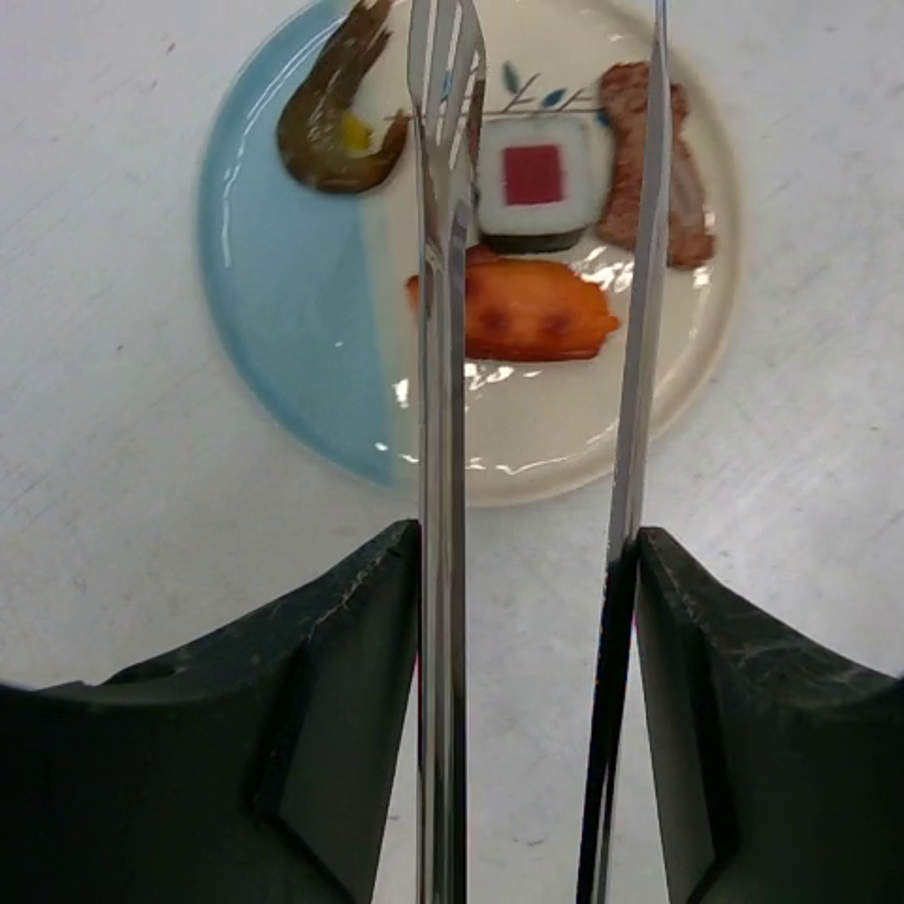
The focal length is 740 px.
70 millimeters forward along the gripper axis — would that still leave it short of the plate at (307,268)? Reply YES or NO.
YES.

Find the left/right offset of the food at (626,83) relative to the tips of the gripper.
Right: 31 millimeters.

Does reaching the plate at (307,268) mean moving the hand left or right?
Left.

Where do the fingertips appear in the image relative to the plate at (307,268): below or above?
Below.

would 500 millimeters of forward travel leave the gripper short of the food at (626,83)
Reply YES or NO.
NO.

